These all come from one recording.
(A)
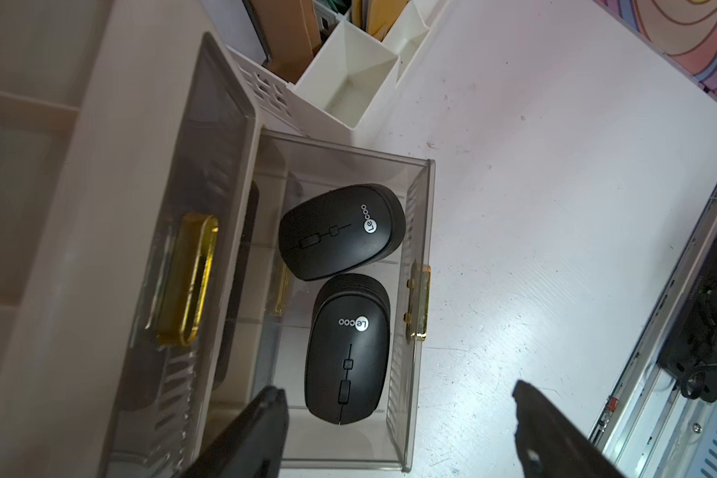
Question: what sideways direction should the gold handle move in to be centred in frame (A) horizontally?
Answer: Right.

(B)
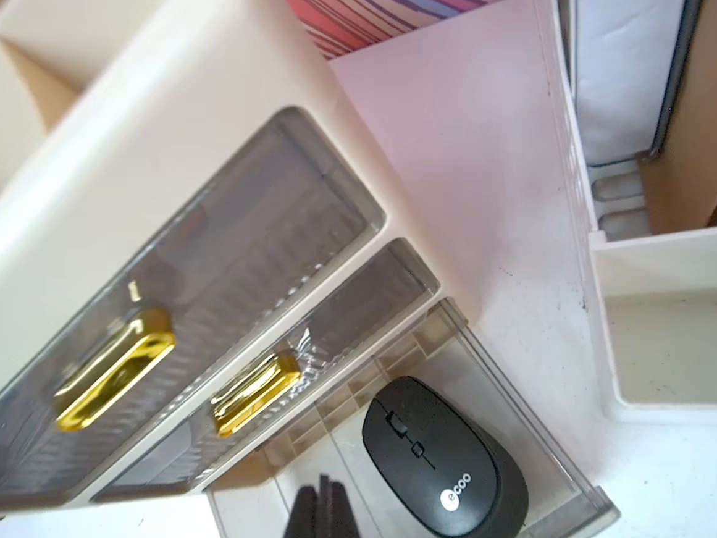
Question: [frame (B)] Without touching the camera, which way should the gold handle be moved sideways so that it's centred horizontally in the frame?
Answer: Right.

